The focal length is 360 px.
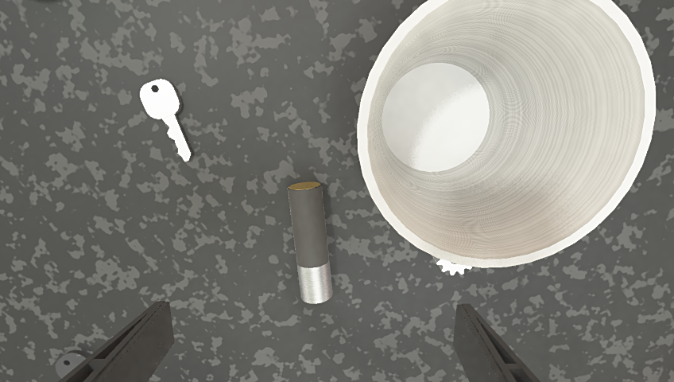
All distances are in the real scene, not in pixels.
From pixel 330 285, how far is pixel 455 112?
115mm

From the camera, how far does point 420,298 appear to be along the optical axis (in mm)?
215

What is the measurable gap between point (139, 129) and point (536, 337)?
26.2 cm

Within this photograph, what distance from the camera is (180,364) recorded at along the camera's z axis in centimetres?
22.9

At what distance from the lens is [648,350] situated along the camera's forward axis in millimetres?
222

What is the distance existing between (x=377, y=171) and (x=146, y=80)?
0.140 meters

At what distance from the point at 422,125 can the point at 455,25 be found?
2.54 inches

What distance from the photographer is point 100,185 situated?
0.201 meters

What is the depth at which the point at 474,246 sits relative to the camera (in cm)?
12.4

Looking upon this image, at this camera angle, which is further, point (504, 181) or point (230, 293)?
point (230, 293)

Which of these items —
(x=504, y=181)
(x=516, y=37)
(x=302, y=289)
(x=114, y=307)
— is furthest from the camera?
(x=114, y=307)

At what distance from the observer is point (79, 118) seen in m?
0.192

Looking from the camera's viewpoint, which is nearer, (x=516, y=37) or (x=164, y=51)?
(x=516, y=37)

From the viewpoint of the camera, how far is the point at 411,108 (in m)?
0.184

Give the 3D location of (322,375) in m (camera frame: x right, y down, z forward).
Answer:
(-0.009, 0.118, 0.230)

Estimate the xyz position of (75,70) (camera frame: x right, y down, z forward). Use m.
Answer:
(-0.136, -0.063, 0.186)

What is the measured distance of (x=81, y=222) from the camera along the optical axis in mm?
207
